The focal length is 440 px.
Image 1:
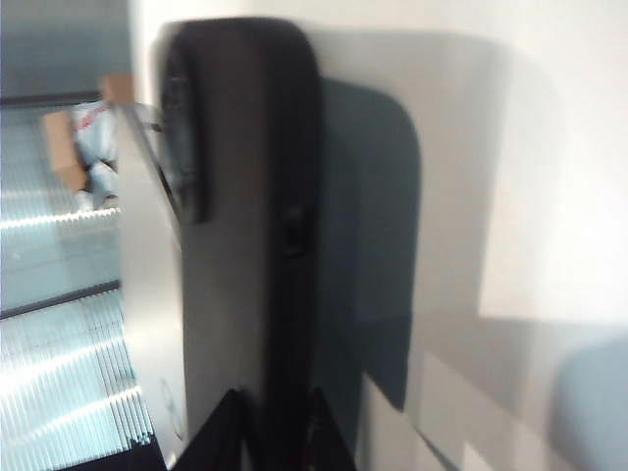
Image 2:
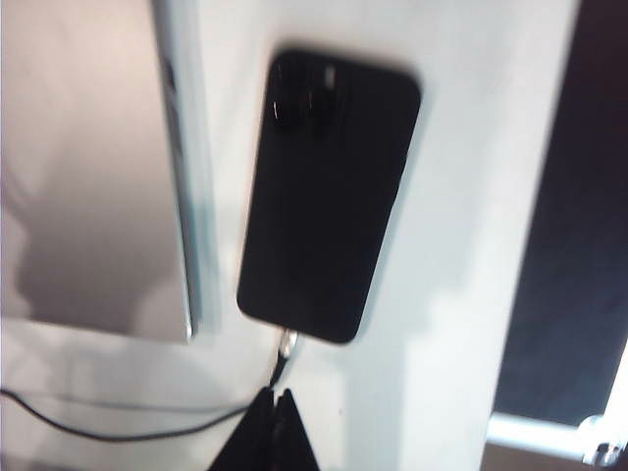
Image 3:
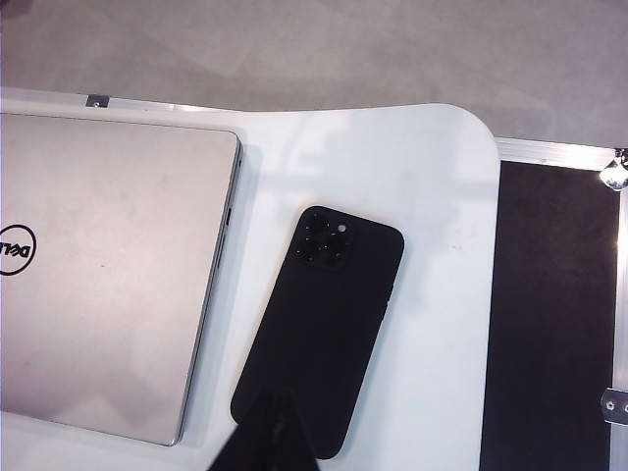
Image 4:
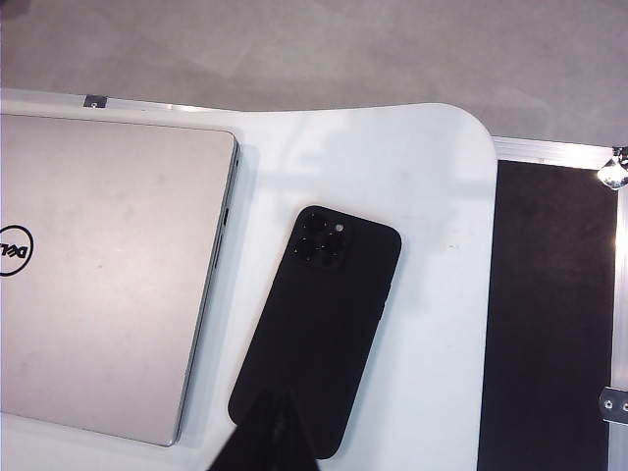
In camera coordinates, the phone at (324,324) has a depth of 30.4 centimeters.
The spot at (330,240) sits 32.1 centimeters from the camera.
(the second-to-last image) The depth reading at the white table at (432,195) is 33.0 centimeters.
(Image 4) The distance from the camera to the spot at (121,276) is 32.7 centimeters.
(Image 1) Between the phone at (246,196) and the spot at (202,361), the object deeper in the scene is the spot at (202,361).
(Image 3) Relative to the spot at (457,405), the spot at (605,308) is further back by 15.0 centimeters.
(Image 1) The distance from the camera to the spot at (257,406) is 9.0 centimeters.
